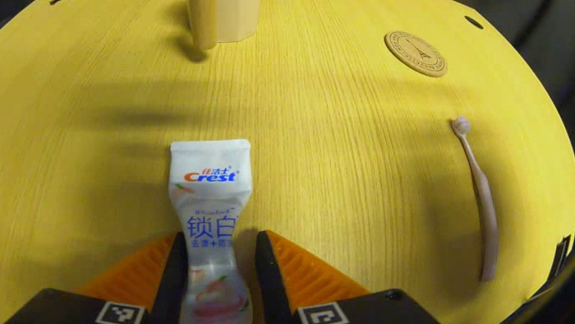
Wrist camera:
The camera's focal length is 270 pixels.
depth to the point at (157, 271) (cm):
9.9
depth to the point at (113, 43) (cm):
21.2
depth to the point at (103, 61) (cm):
19.8
